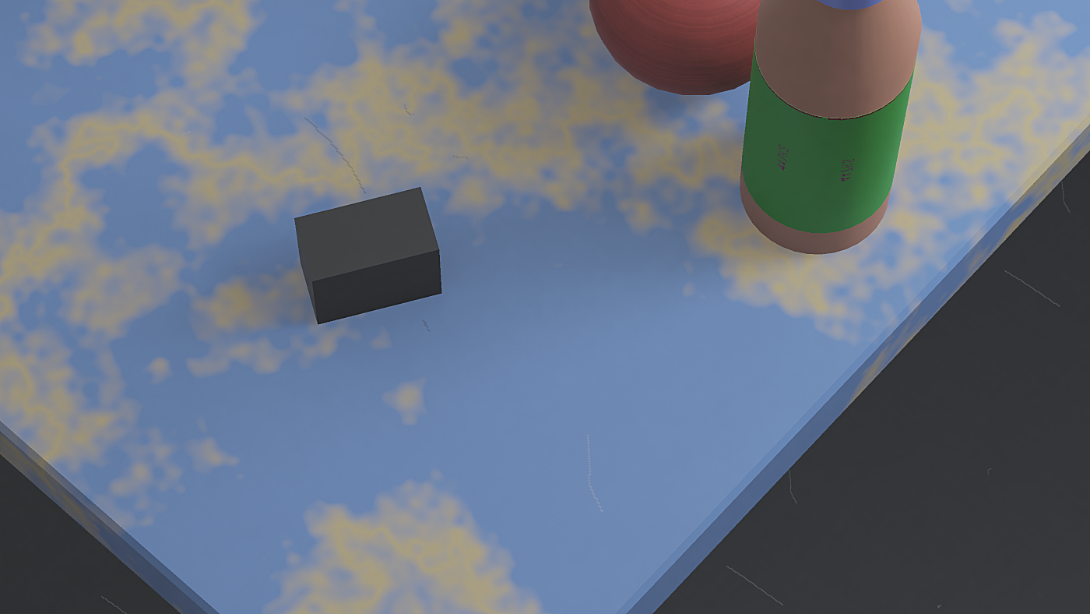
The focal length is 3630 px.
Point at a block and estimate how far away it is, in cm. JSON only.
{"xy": [369, 255], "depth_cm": 109.3}
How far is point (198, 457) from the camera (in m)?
1.098
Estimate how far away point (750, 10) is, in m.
1.104
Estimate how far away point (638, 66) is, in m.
1.120
